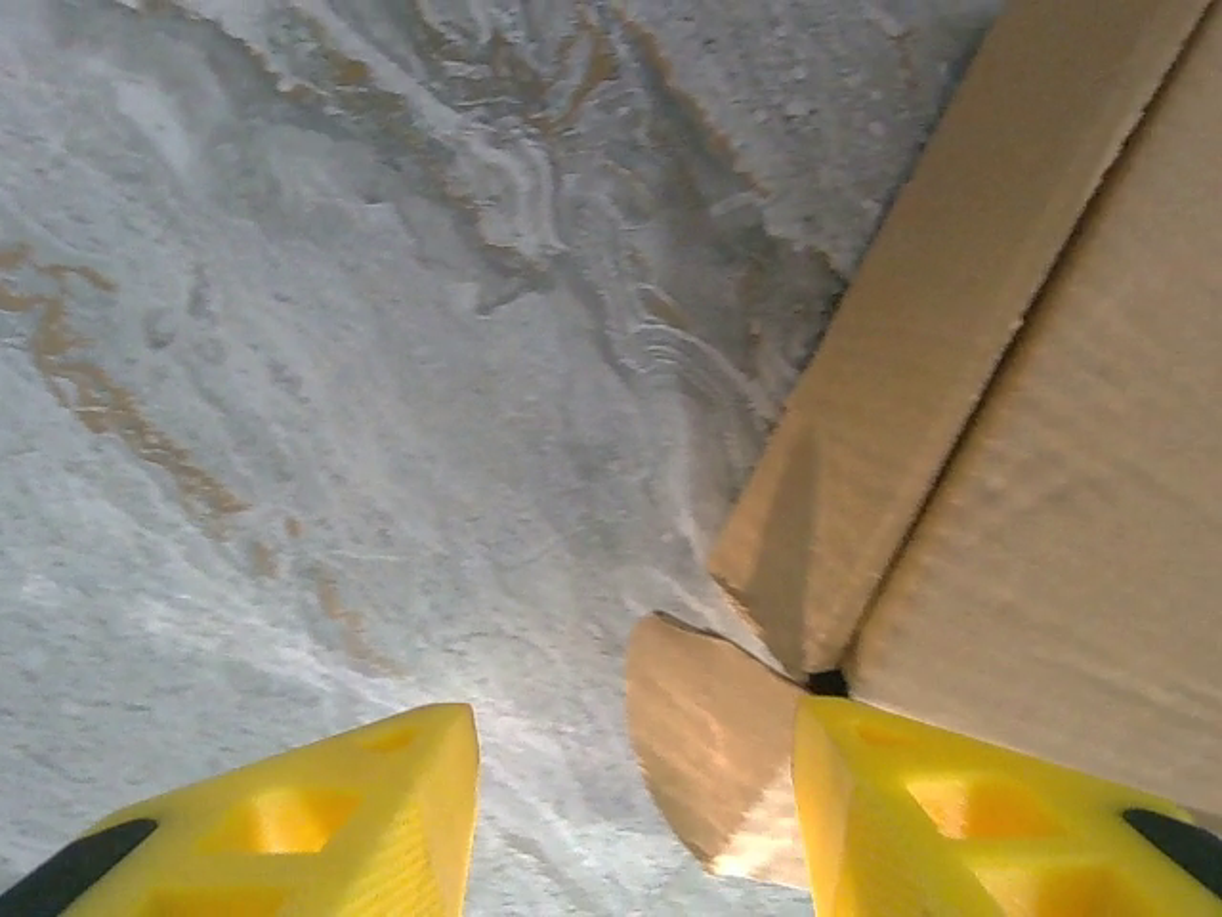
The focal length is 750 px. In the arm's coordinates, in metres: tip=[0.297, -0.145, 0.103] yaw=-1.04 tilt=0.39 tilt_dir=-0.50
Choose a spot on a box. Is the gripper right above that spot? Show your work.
Box: at (1070, 440)
Going straight down, the gripper lands at: (502, 518)
Offset right in the picture: about 0.107 m
Offset up in the picture: about 0.023 m
Picture right, in the arm's axes = (cos(yaw), sin(yaw)) = (cos(-1.04), sin(-1.04)) = (0.506, -0.862)
Picture up, in the arm's axes = (-sin(yaw), cos(yaw)) = (0.862, 0.506)
Move = offset right * picture right + offset up * picture up = 0.107 * (0.506, -0.862) + 0.023 * (0.862, 0.506) = (0.074, -0.081) m
New position = tip + move = (0.297, -0.145) + (0.074, -0.081) = (0.371, -0.226) m
Length of the move = sqrt(0.074^2 + (-0.081)^2) = 0.110 m
Lined up (within 0.02 m)? 0.110 >= 0.02, so no
